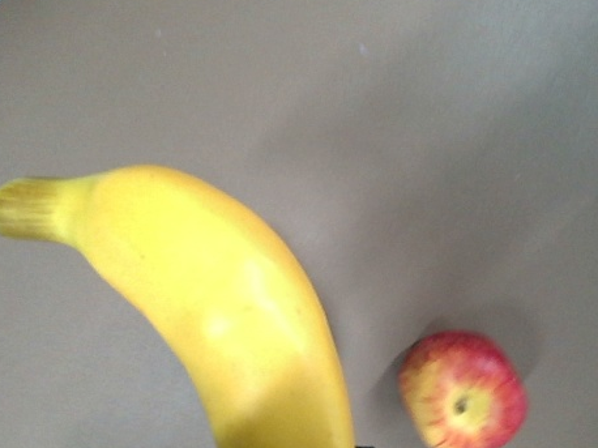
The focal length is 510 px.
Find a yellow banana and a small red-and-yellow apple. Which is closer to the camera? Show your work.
Yellow banana: pixel (216, 281), depth ≈ 10.9 cm
Small red-and-yellow apple: pixel (462, 391), depth ≈ 27.6 cm
Compare the depths: 10.9 < 27.6
Closer to the camera: yellow banana
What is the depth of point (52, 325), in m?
0.352
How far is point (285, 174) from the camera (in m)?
0.325
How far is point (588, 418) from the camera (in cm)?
34.0
